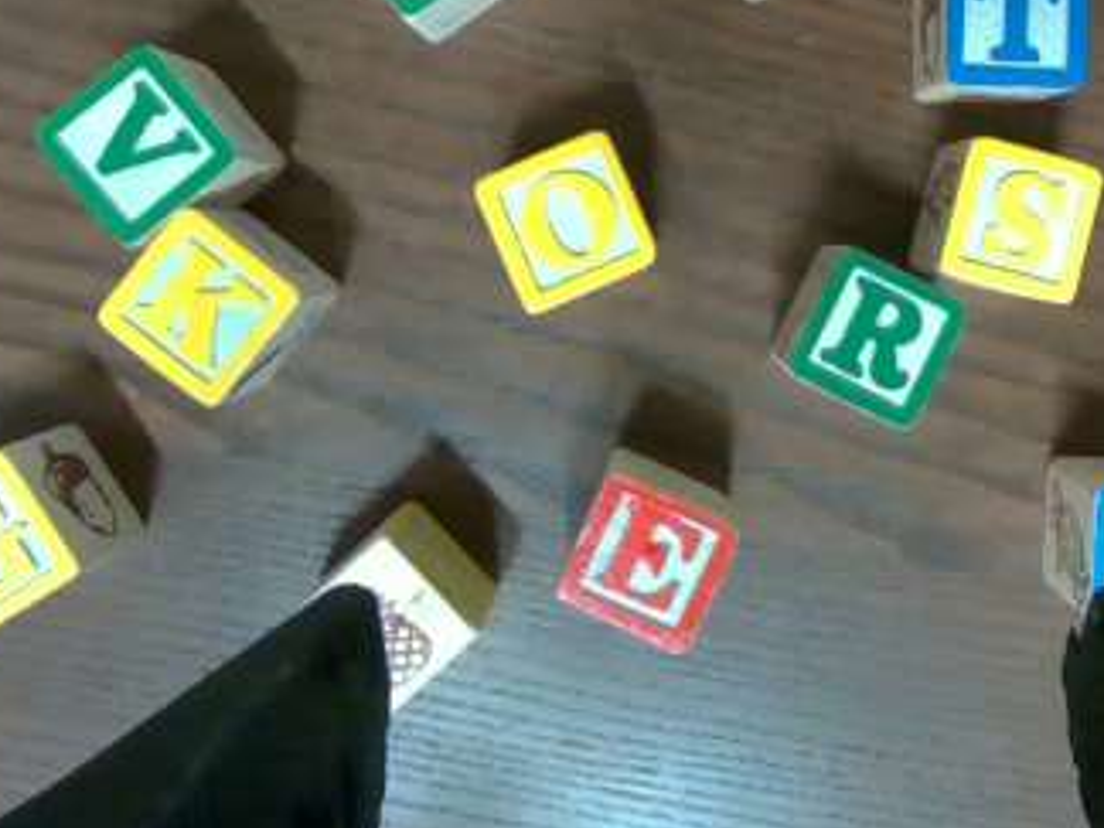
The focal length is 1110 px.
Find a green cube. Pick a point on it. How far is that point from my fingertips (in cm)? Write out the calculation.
Where the fingertips would meet: at (708, 652), depth ≈ 9.5 cm
Green cube: at (867, 332), depth ≈ 23.1 cm
Forward = object depth - fingertip depth = 23.1 - 9.5 = 13.6 cm
Right of the fingertips ≈ 3.1 cm
Down from the fingertips ≈ -1.9 cm
Total distance = √(forward² + right² + down²) = √(13.6² + 3.1² + (-1.9)²) = 14.1 cm
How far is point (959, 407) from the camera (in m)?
0.263
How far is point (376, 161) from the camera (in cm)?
25.3
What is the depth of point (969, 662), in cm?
26.5
